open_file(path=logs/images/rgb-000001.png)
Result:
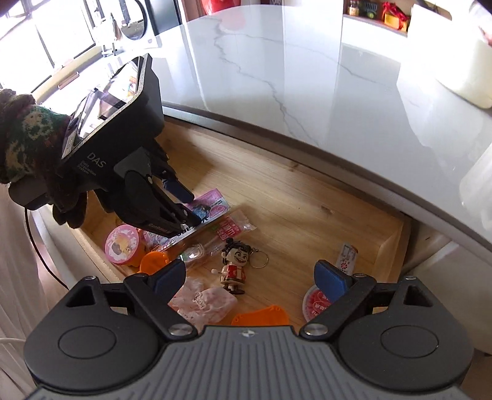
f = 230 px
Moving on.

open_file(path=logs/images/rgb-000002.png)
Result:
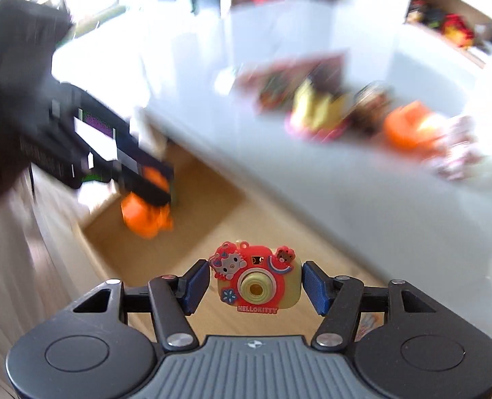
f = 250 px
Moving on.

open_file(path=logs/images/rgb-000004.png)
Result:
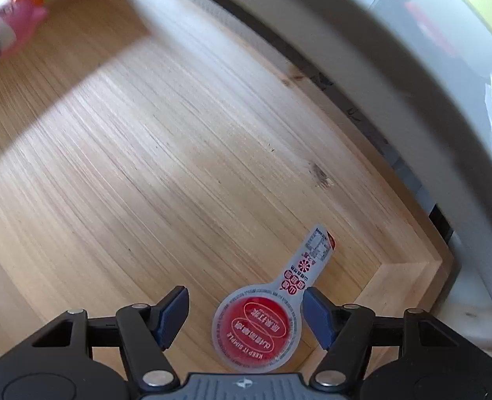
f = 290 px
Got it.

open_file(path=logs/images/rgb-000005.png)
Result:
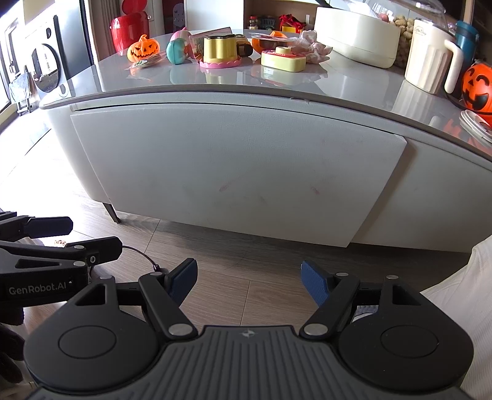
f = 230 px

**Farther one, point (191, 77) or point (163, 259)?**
In this photo, of point (191, 77) and point (163, 259), the more distant one is point (163, 259).

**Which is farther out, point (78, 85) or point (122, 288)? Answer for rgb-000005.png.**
Out of point (78, 85) and point (122, 288), the one further from the camera is point (78, 85).

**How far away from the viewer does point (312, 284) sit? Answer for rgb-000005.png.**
The distance from the camera to point (312, 284) comes out to 10.9cm.

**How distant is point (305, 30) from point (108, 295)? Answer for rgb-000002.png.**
The vector from point (108, 295) to point (305, 30) has a length of 49.3cm.

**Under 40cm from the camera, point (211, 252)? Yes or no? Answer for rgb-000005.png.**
no

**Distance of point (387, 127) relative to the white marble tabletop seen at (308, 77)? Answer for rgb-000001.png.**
The white marble tabletop seen at (308, 77) and point (387, 127) sit about 9.5cm from each other.

